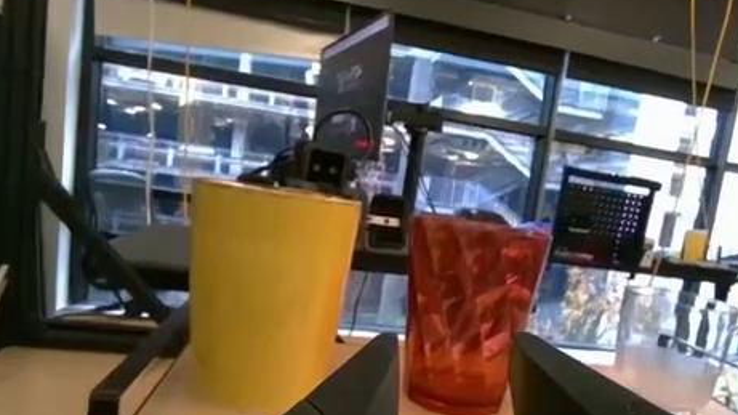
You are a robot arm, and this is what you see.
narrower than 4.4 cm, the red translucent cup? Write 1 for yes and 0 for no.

0

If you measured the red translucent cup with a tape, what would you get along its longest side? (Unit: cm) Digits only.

11.7

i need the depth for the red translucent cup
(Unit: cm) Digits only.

30.2

